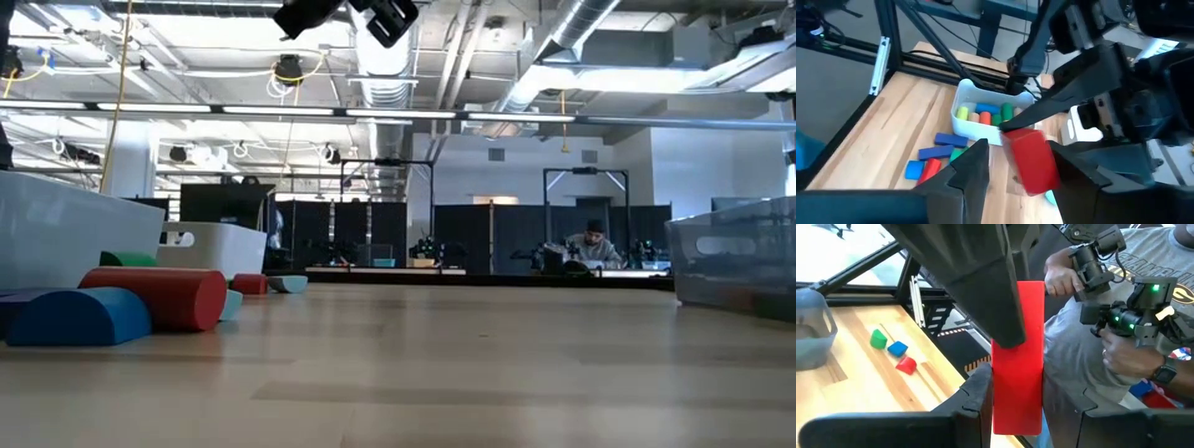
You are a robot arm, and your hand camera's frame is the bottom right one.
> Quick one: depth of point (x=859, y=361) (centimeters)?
Its depth is about 41.3 cm.
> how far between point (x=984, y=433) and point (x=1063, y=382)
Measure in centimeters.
Somewhere around 3.5 cm.
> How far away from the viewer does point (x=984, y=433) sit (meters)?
Around 0.068 m.
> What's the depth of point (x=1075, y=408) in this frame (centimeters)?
Its depth is about 6.2 cm.
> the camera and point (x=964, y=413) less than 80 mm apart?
yep
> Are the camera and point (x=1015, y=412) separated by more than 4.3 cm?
yep
